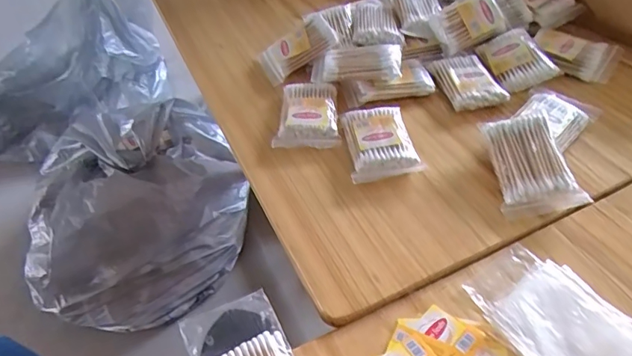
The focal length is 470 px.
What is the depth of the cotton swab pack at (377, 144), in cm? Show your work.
Edges: (352, 180), (425, 165)
Physical size ≈ 6.9 cm
Apparent size = √((425 − 352)² + (180 − 165)²) = 75 px
Distance = focal length × physical size ÷ apparent size = 470 × 6.9 ÷ 75 = 43.2 cm
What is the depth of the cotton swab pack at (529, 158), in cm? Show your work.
Edges: (521, 115), (547, 213)
Physical size ≈ 8.5 cm
Apparent size = √((547 − 521)² + (213 − 115)²) = 101 px
Distance = focal length × physical size ÷ apparent size = 470 × 8.5 ÷ 101 = 39.6 cm
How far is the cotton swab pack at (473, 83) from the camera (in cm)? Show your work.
Edges: (427, 65), (510, 98)
Physical size ≈ 9.2 cm
Apparent size = √((510 − 427)² + (98 − 65)²) = 89 px
Distance = focal length × physical size ÷ apparent size = 470 × 9.2 ÷ 89 = 48.6 cm
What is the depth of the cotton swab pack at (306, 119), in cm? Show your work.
Edges: (271, 142), (341, 141)
Physical size ≈ 7.0 cm
Apparent size = √((341 − 271)² + (142 − 141)²) = 70 px
Distance = focal length × physical size ÷ apparent size = 470 × 7.0 ÷ 70 = 47.0 cm
